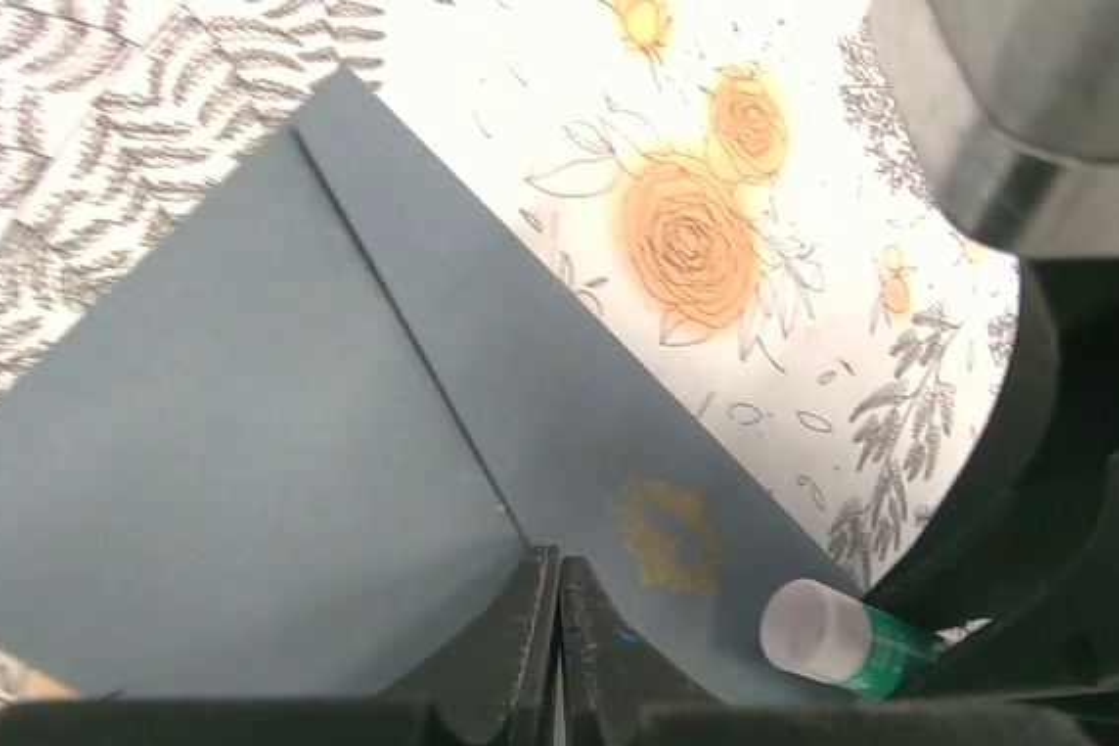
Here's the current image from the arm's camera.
the green-and-white glue stick at (818, 635) camera distance = 155 millimetres
Euclidean the green-and-white glue stick at (818, 635)–the dark envelope at (231, 498) = 114 millimetres
the green-and-white glue stick at (818, 635)_width = 18 millimetres
the green-and-white glue stick at (818, 635) max extent = 33 millimetres
